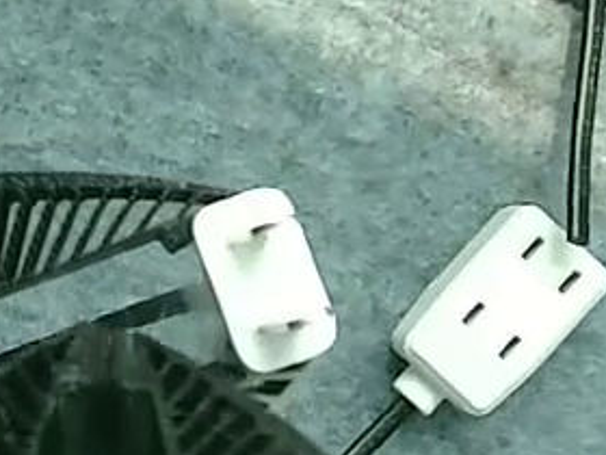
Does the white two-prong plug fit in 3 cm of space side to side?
Yes
